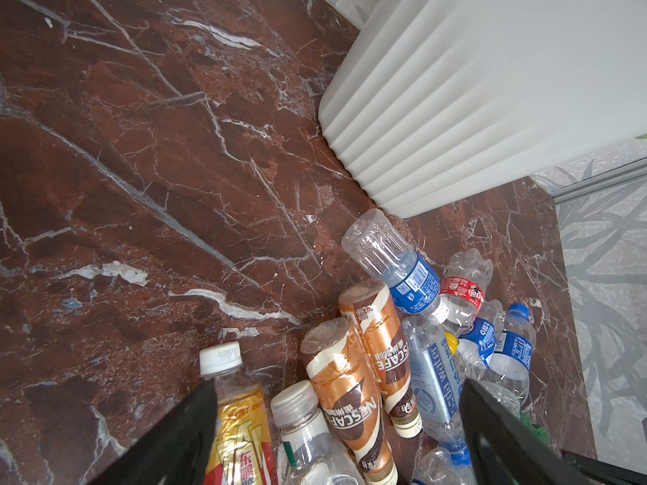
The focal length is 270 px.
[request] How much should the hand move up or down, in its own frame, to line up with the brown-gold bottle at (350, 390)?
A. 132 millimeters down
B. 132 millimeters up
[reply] A
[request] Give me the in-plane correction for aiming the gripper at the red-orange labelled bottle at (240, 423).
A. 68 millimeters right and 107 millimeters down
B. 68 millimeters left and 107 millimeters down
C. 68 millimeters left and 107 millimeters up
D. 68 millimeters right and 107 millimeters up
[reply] B
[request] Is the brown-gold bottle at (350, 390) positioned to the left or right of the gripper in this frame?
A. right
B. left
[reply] A
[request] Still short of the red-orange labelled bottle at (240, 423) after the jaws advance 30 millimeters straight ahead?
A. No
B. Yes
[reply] B
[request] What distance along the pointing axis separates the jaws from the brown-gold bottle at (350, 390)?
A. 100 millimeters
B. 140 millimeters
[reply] A
